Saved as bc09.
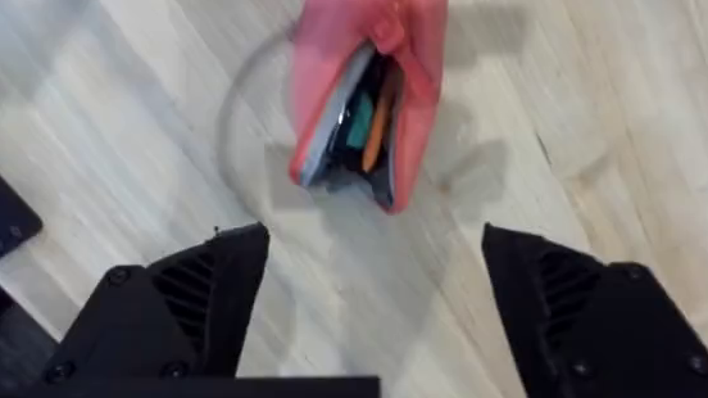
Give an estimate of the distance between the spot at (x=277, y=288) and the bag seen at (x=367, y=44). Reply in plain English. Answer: As the crow flies, the spot at (x=277, y=288) to the bag seen at (x=367, y=44) is 23.5 cm.
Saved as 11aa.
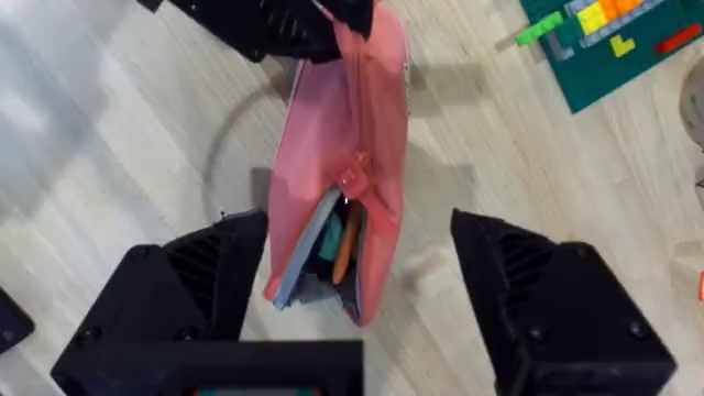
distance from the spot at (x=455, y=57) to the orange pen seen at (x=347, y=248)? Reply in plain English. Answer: Going straight from the spot at (x=455, y=57) to the orange pen seen at (x=347, y=248) covers 17.5 cm.
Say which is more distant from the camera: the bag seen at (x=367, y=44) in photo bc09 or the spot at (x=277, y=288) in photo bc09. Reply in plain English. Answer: Ranking the bag seen at (x=367, y=44) in photo bc09 and the spot at (x=277, y=288) in photo bc09 by depth, the farther comes out as the spot at (x=277, y=288) in photo bc09.
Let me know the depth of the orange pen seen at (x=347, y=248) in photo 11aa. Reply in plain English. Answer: The distance between the lens and the orange pen seen at (x=347, y=248) in photo 11aa is 30.0 cm.
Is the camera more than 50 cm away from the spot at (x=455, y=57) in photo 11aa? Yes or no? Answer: No.
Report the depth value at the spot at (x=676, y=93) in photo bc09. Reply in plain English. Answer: Judging by eye, the spot at (x=676, y=93) in photo bc09 is 36.1 cm from the camera.
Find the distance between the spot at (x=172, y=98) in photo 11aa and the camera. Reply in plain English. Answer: In camera coordinates, the spot at (x=172, y=98) in photo 11aa has a depth of 31.6 cm.
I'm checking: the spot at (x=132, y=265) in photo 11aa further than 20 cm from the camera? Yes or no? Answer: No.
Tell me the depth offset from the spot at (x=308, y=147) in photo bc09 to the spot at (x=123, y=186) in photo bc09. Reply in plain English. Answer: The distance from the camera to the spot at (x=123, y=186) in photo bc09 exceeds that to the spot at (x=308, y=147) in photo bc09 by 10.8 cm.
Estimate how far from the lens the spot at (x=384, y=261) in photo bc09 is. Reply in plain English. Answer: Along the camera's viewing axis, the spot at (x=384, y=261) in photo bc09 is 40.7 cm out.
